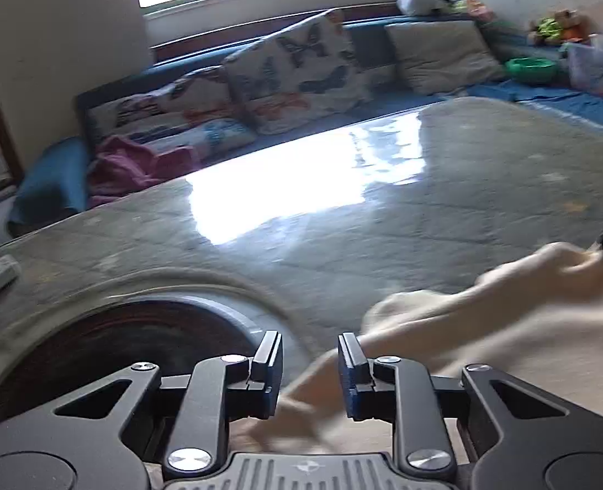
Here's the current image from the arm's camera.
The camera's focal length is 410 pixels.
point column 302, row 177 camera depth	0.436 meters
point column 417, row 269 camera depth	0.276 meters
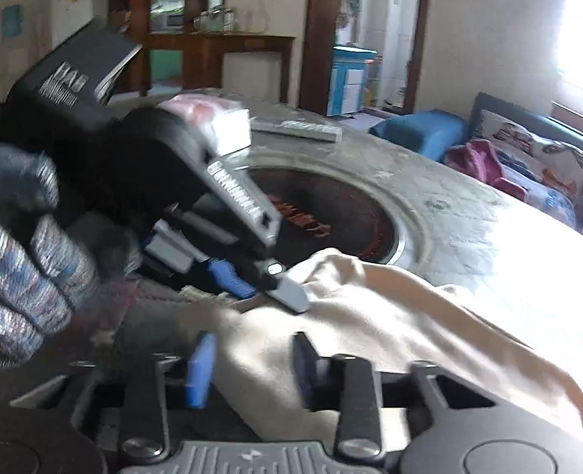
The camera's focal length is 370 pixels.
point column 309, row 75 camera depth	2.478 meters
point column 376, row 31 camera depth	3.806 meters
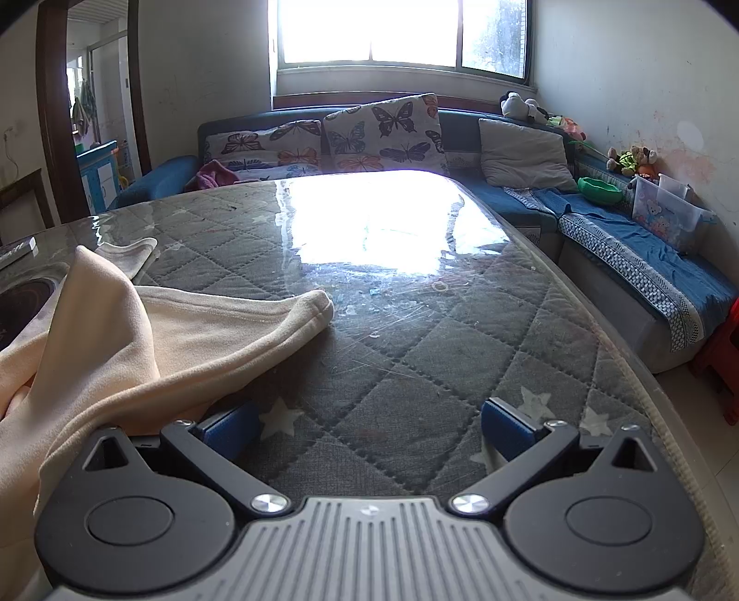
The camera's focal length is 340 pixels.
point column 368, row 374 camera depth	0.181 meters
point column 197, row 122 camera depth	1.538 meters
